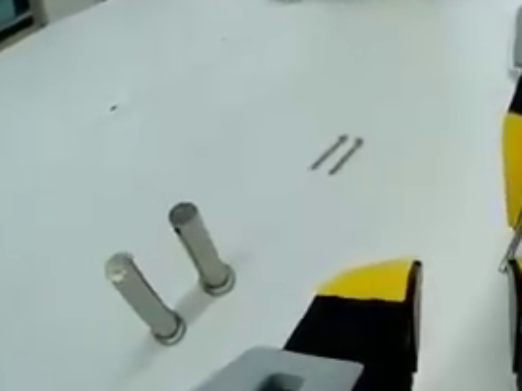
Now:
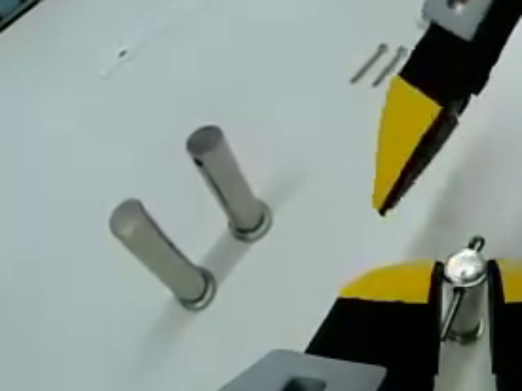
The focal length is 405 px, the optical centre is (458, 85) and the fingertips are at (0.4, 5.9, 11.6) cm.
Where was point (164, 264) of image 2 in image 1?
[145, 306]
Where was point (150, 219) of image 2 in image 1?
[137, 269]
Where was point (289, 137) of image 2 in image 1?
[255, 212]
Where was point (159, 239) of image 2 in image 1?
[143, 285]
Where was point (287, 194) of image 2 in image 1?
[250, 260]
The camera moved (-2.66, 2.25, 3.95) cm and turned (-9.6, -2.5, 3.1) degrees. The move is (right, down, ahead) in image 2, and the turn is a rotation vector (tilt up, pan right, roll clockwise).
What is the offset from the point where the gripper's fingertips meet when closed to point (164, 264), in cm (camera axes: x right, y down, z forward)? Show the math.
Same point in image 1: (145, 306)
Lens distortion: too large to triangulate
Depth: about 12.8 cm
Right of the camera: about -12.8 cm
Down from the camera: about 7.8 cm
Offset = (right, down, depth) - fingertips = (-12.8, 7.8, 12.8) - (0.4, 5.9, 11.6) = (-13.2, 1.9, 1.2) cm
Between the fingers? no
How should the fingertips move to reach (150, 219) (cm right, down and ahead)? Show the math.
Same point in image 1: (137, 269)
Lens distortion: too large to triangulate
Depth: about 12.4 cm
Right of the camera: about -12.7 cm
Down from the camera: about 5.5 cm
Offset = (right, down, depth) - fingertips = (-12.7, 5.5, 12.4) - (0.4, 5.9, 11.6) = (-13.1, -0.4, 0.8) cm
Between the fingers? no
